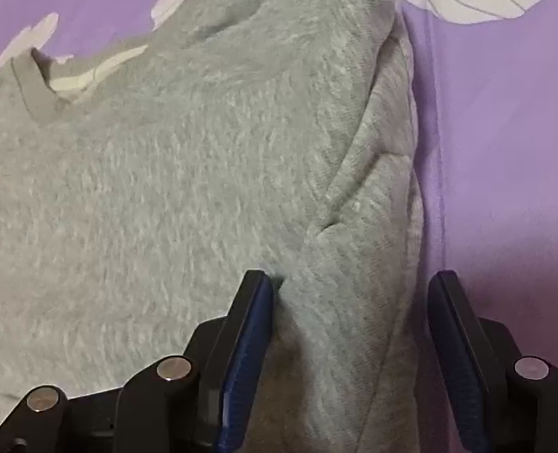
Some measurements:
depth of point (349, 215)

12.4 centimeters.

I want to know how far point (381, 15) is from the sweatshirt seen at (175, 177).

9.9 centimeters.

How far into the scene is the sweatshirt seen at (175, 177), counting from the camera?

17.2 centimeters.

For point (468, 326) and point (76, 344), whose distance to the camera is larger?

Point (76, 344).

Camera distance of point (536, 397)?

6.7 centimeters.

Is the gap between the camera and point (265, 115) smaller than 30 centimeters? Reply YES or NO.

YES.

